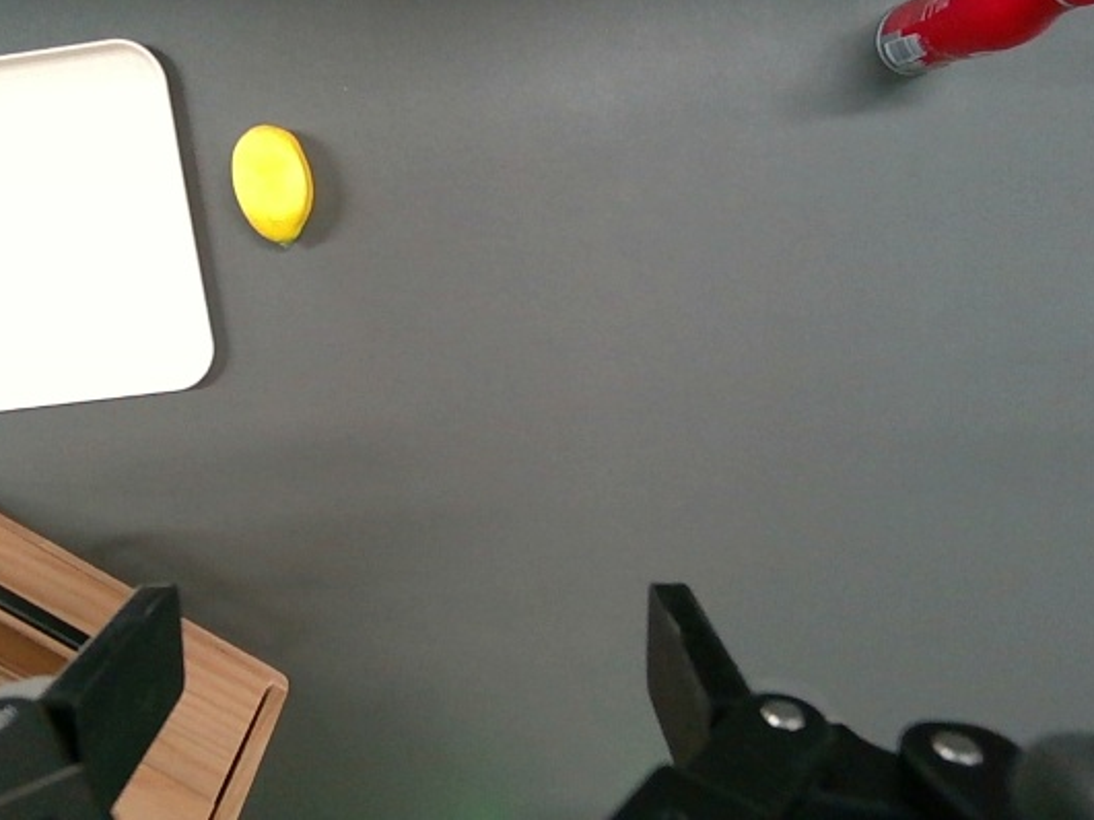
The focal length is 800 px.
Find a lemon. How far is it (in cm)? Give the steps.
Pixel: (275, 180)
Opposite edges: (274, 126), (274, 244)
Apparent size = 244 - 126 = 118 px
Real size ~ 8.5 cm
Distance from the camera = focal length * real size / apparent size = 800 * 8.5 / 118 = 57.6 cm
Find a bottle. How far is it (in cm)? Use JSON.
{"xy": [979, 13], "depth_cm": 46.1}
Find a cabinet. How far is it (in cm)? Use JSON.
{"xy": [36, 654], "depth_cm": 55.0}
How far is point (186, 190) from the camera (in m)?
0.615
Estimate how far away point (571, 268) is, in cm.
61.8
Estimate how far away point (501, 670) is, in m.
0.676
